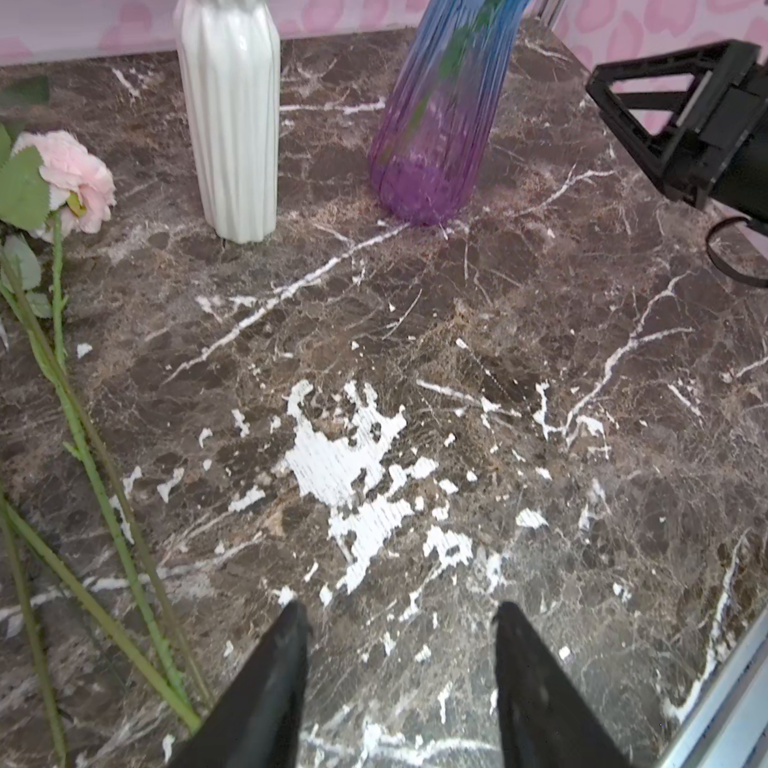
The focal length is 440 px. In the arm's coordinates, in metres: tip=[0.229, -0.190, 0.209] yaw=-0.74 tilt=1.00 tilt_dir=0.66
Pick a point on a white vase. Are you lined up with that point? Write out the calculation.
White vase: pixel (230, 116)
Going straight down, the gripper lands at: (314, 632)
Offset right in the image ≈ -0.088 m
Offset up in the image ≈ 0.265 m
Image right, in the arm's axes = (cos(yaw), sin(yaw)) = (cos(-0.74), sin(-0.74)) = (0.738, -0.674)
Image up, in the arm's axes = (-sin(yaw), cos(yaw)) = (0.674, 0.738)
Move = offset right * image right + offset up * image up = -0.088 * (0.738, -0.674) + 0.265 * (0.674, 0.738) = (0.114, 0.255) m
Target = tip + move = (0.229, -0.190) + (0.114, 0.255) = (0.343, 0.065) m
Length of the move = sqrt(0.114^2 + 0.255^2) = 0.279 m
Lined up (within 0.02 m)? 0.279 >= 0.02, so no
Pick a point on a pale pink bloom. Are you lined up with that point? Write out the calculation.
Pale pink bloom: pixel (73, 180)
Going straight down, the gripper lands at: (314, 632)
Offset right in the image ≈ -0.197 m
Offset up in the image ≈ 0.260 m
Image right, in the arm's axes = (cos(yaw), sin(yaw)) = (cos(-0.74), sin(-0.74)) = (0.738, -0.674)
Image up, in the arm's axes = (-sin(yaw), cos(yaw)) = (0.674, 0.738)
Move = offset right * image right + offset up * image up = -0.197 * (0.738, -0.674) + 0.260 * (0.674, 0.738) = (0.030, 0.325) m
Target = tip + move = (0.229, -0.190) + (0.030, 0.325) = (0.259, 0.135) m
Length of the move = sqrt(0.030^2 + 0.325^2) = 0.326 m
Lined up (within 0.02 m)? 0.326 >= 0.02, so no
